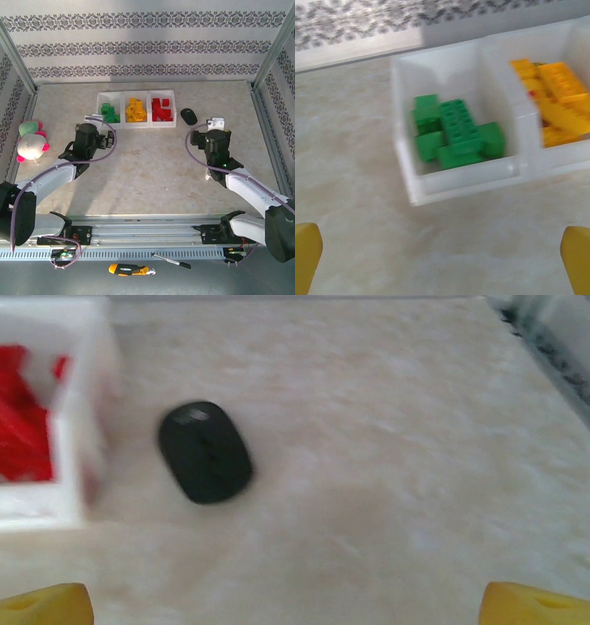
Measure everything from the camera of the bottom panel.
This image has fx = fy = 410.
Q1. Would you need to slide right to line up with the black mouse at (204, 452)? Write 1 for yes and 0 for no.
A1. 0

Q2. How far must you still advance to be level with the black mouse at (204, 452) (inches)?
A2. 7.6

